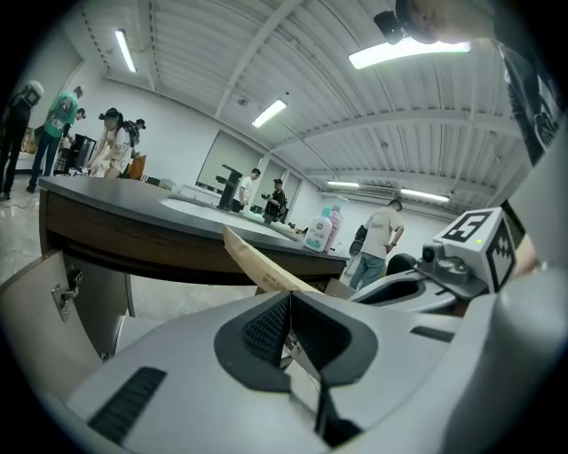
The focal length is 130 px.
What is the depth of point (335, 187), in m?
4.762
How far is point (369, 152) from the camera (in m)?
2.474
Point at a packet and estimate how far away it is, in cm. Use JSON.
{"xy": [257, 262], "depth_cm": 11.8}
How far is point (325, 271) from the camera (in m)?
0.412
